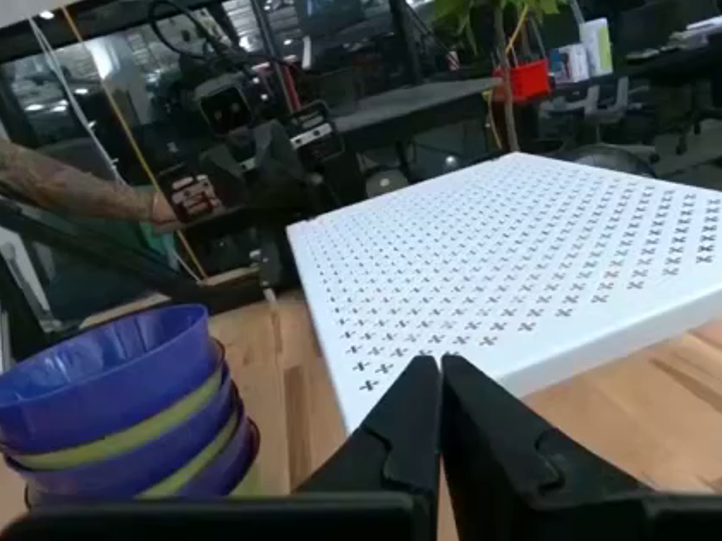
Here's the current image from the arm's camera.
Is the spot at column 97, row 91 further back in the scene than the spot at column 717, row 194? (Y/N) Y.
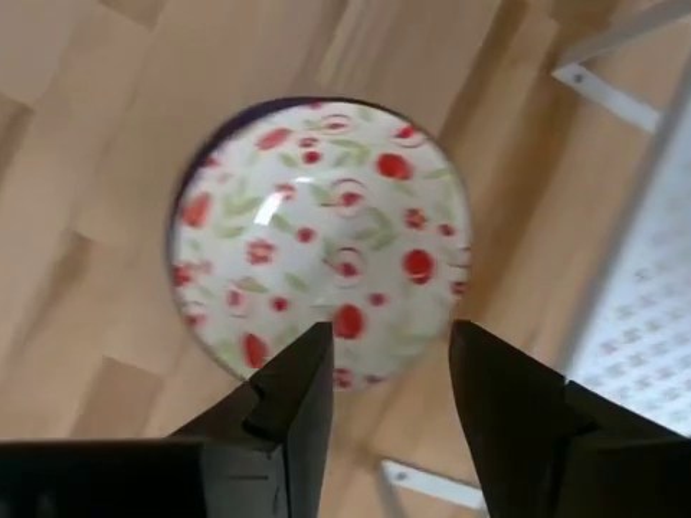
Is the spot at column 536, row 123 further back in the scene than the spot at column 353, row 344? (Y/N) Y.
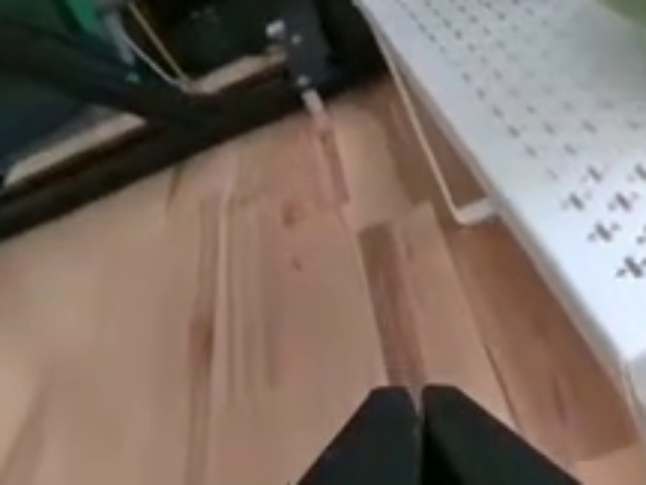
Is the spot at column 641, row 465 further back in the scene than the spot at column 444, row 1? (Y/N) N.
